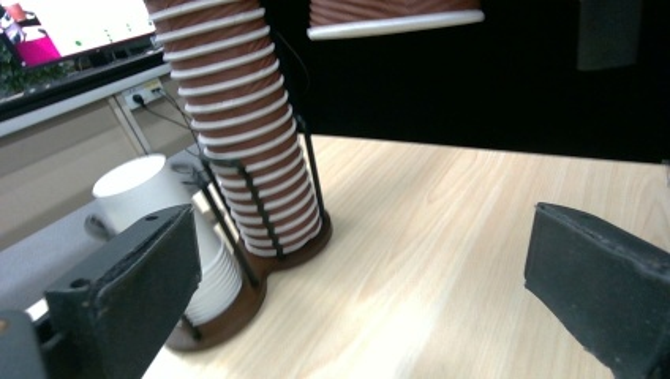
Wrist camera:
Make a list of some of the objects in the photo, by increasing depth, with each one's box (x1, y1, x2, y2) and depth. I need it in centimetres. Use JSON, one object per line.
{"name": "white paper cup stack", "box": [92, 155, 242, 325], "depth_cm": 23.8}
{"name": "white paper cup stack", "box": [145, 0, 321, 256], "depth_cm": 25.0}
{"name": "brown cup holder", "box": [166, 142, 333, 352], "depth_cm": 33.9}
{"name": "monitor", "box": [0, 0, 155, 68], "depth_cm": 139.2}
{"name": "white power outlet", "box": [122, 79, 163, 111], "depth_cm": 143.6}

